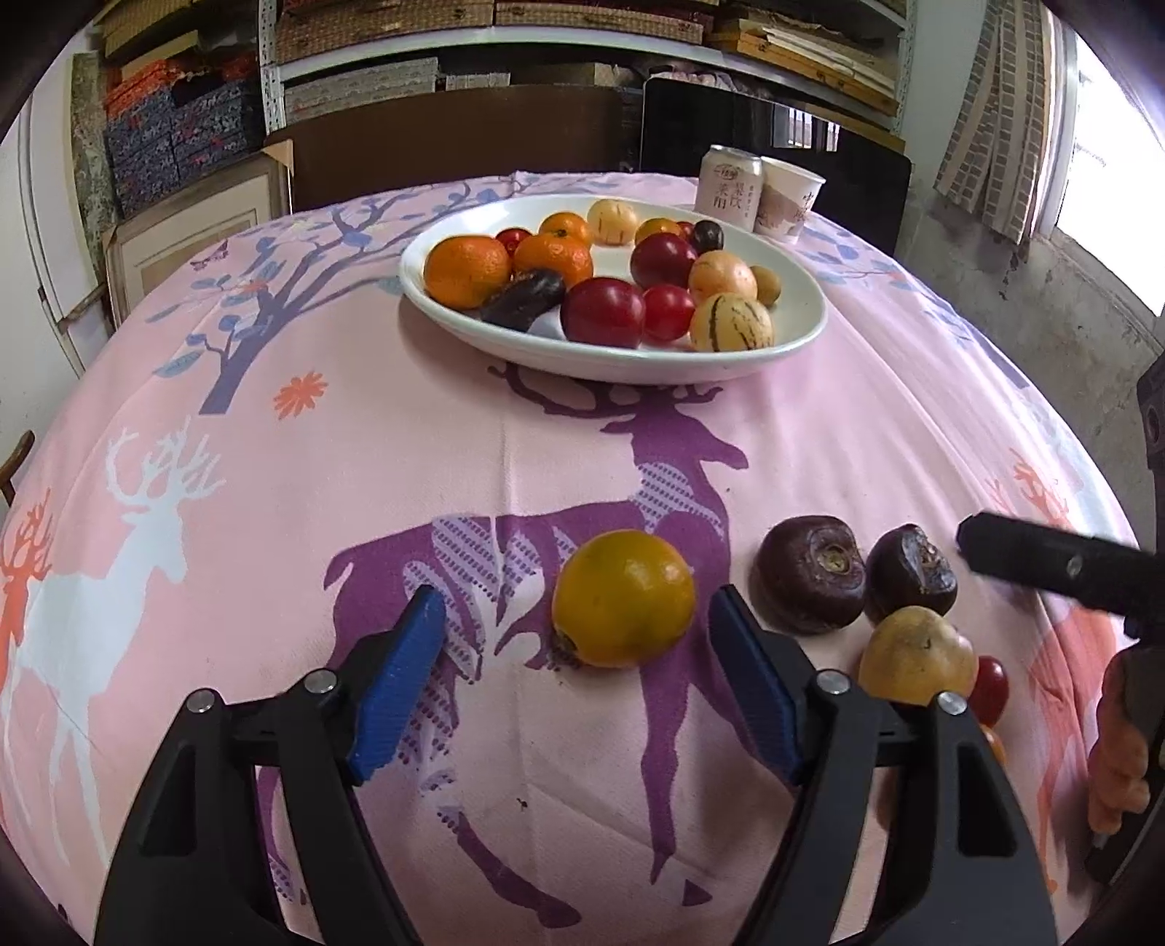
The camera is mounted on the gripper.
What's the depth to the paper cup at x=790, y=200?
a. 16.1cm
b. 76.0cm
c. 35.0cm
c.
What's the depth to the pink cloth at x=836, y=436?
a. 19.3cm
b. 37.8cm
a.
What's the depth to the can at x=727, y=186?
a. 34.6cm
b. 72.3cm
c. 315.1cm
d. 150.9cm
a.
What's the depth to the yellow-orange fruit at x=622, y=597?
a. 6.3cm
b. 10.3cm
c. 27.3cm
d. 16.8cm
b.
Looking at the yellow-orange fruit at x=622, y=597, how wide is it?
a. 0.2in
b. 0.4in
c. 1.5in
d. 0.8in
c.
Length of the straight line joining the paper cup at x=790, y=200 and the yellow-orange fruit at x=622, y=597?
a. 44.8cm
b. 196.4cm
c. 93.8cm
a.
